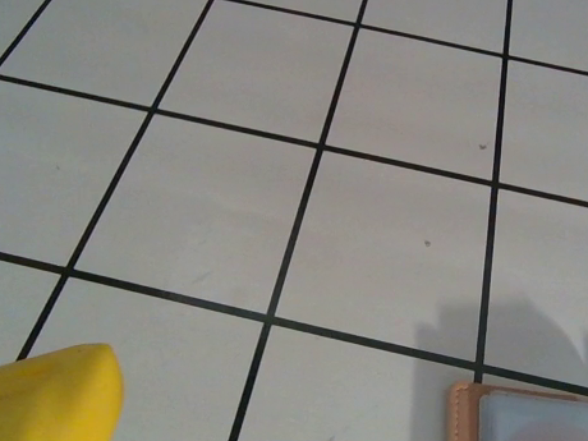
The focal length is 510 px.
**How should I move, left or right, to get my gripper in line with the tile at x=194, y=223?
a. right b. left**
b.

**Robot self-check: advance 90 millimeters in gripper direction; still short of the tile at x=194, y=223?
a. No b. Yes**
b.

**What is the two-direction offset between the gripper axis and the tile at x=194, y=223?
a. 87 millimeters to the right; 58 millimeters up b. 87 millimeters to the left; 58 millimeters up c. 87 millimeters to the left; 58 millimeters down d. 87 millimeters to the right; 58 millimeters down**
c.

